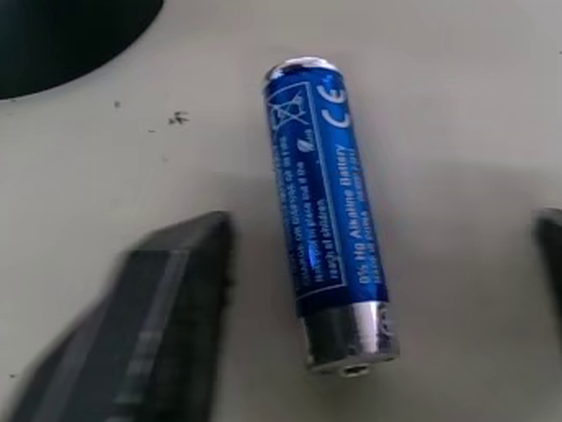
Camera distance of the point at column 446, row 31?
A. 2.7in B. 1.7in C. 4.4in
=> C.
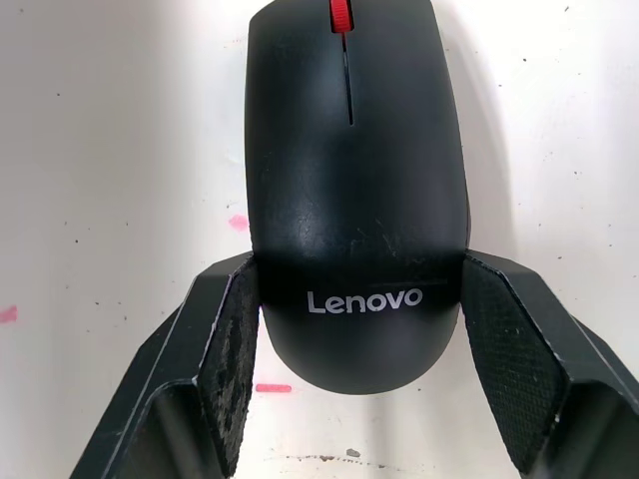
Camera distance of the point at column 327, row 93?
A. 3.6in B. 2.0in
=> A.
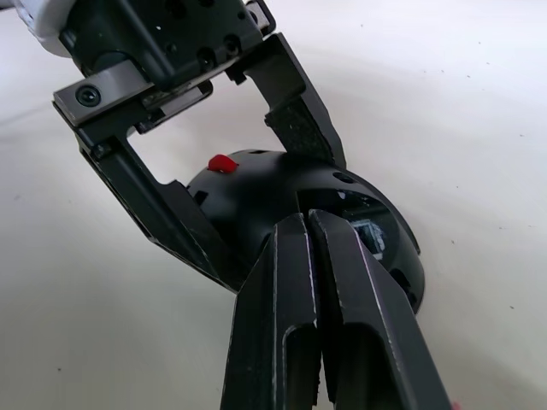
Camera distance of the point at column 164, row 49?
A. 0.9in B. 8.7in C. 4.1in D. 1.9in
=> C.
